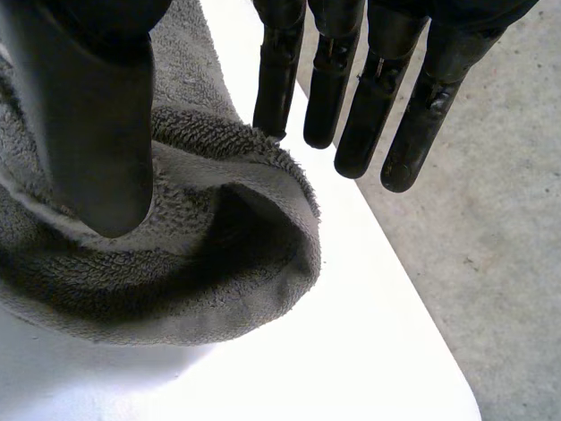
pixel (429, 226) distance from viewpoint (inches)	25.4
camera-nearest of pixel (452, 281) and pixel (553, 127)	pixel (553, 127)
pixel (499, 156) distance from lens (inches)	22.9
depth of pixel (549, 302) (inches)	22.4
